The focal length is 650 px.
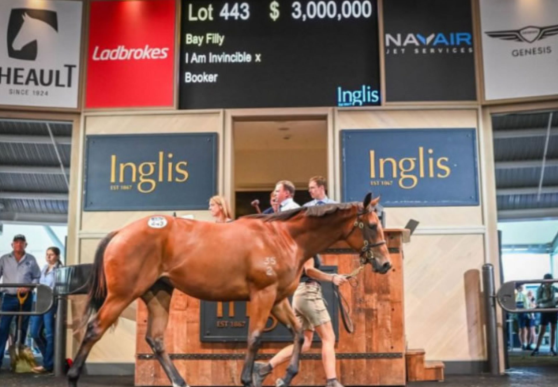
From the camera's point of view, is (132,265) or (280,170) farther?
(280,170)

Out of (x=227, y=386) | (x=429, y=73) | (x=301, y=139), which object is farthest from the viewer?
(x=301, y=139)

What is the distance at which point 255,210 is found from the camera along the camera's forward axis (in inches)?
460

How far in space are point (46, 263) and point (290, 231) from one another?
4.45 m

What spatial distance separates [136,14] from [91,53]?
728 millimetres

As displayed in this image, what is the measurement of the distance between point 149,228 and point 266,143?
615 cm

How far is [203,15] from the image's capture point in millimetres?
7906

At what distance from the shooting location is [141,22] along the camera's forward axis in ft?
26.0

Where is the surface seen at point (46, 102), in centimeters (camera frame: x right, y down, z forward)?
(-273, -107, 769)

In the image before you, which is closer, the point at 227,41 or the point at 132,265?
the point at 132,265

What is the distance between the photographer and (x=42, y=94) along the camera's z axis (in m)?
7.69

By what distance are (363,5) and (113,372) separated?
5133mm

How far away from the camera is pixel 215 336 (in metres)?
5.64

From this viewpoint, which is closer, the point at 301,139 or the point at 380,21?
the point at 380,21

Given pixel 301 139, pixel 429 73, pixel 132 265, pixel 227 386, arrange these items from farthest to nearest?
pixel 301 139 → pixel 429 73 → pixel 227 386 → pixel 132 265

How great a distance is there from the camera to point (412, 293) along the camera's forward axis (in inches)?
287

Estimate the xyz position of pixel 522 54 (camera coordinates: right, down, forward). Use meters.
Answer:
(2.80, -1.60, 7.52)

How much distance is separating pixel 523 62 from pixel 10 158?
22.9 ft

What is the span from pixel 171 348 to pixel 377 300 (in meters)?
1.82

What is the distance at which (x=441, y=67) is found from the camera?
7664mm

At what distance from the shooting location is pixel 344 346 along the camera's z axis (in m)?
5.57

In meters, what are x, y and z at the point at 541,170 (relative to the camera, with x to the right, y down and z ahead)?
(3.57, -0.31, 8.90)

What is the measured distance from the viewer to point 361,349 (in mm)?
5551
